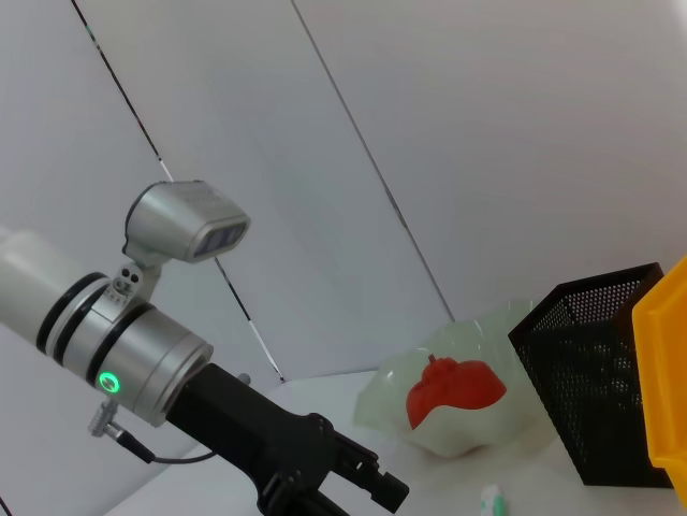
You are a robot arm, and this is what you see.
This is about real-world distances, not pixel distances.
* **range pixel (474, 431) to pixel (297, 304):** 460 millimeters.
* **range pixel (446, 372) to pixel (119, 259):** 570 millimeters.
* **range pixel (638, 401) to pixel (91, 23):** 903 millimeters.
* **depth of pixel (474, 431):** 493 millimeters.
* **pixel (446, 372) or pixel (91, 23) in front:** Pixel (446, 372).
